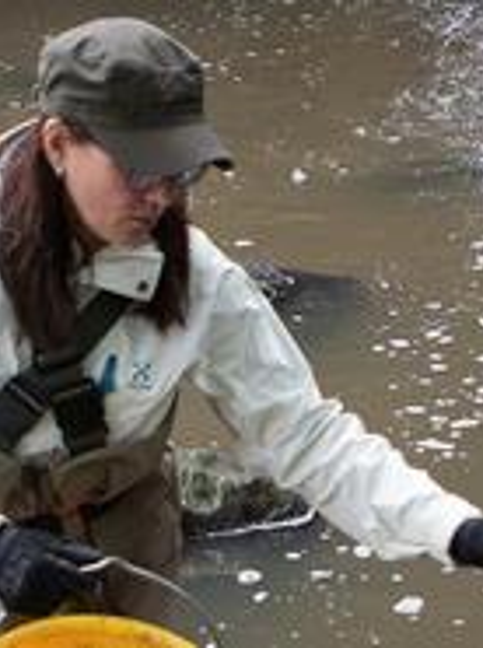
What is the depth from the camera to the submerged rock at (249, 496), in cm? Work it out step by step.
Edges: (180, 511), (316, 512)
Actual span parallel to the image plane ~ 27.0 cm
Span in pixels = sqrt((316 - 180)**2 + (512 - 511)**2) = 136 px
Focal length ~ 3310 px
Distance = focal length * actual span / span in pixels = 3310 * 27.0 / 136 = 657.1 cm
